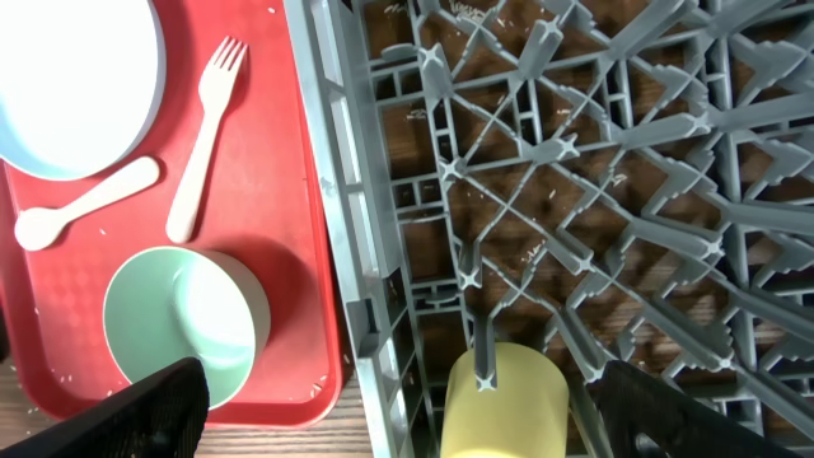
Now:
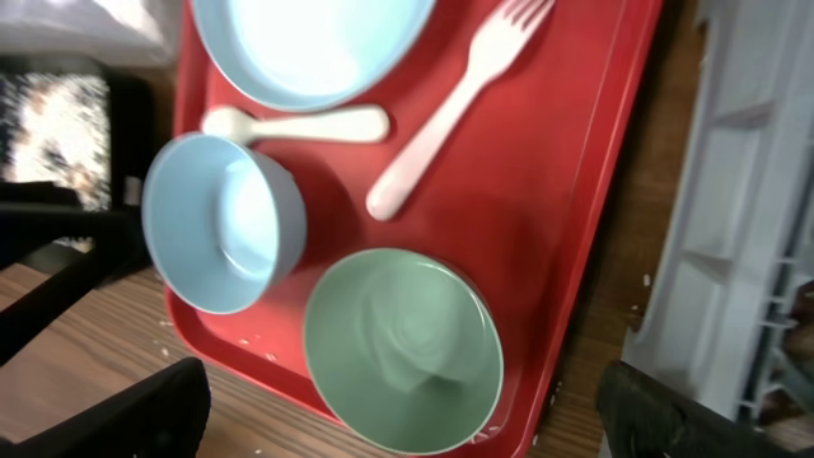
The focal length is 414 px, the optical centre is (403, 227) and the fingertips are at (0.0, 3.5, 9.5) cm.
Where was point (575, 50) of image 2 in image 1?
[272, 74]
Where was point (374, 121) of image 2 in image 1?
[149, 168]
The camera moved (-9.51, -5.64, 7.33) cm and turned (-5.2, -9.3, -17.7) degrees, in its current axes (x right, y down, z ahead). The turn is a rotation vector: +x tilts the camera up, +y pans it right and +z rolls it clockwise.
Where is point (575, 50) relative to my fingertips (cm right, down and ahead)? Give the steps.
In image 1: (272, 74)
Lens distortion: small
Without the rotation = (272, 74) rotated by (5.2, 9.3, 17.7) degrees = (396, 12)
Shift in x = 396 - 575 = -179 px
Pixels from centre = 396 - 403 = -7 px
Depth = (focal length · move right - pixels from centre · move ahead) / shift = (414 · (-9.51) - (-7) · 7.33) / (-179) = (-3937.14 - (-51.31)) / (-179) = -3885.83 / (-179) = 21.7 cm
Right of the camera = (x - centre x) · depth / focal length = (575 - 403) · 21.7 / 414 = 9.0 cm
Down from the camera = (y - centre y) · depth / focal length = (50 - 227) · 21.7 / 414 = -9.3 cm
Offset = (right, down, depth) - fingertips = (9.0, -9.3, 21.7) - (0.0, 3.5, 9.5) = (9.0, -12.8, 12.2) cm
Is that point where the fingertips would close? no
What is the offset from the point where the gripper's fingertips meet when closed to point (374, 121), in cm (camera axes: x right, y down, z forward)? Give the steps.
In image 1: (149, 168)
Lens distortion: small
Without the rotation = (149, 168) rotated by (5.2, 9.3, 17.7) degrees = (261, 74)
Shift in x = 261 - 374 = -113 px
Pixels from centre = 261 - 403 = -142 px
Depth = (focal length · move right - pixels from centre · move ahead) / shift = (414 · (-9.51) - (-142) · 7.33) / (-113) = (-3937.14 - (-1040.86)) / (-113) = -2896.28 / (-113) = 25.6 cm
Right of the camera = (x - centre x) · depth / focal length = (374 - 403) · 25.6 / 414 = -1.8 cm
Down from the camera = (y - centre y) · depth / focal length = (121 - 227) · 25.6 / 414 = -6.6 cm
Offset = (right, down, depth) - fingertips = (-1.8, -6.6, 25.6) - (0.0, 3.5, 9.5) = (-1.8, -10.1, 16.1) cm
Is that point where the fingertips would close? no
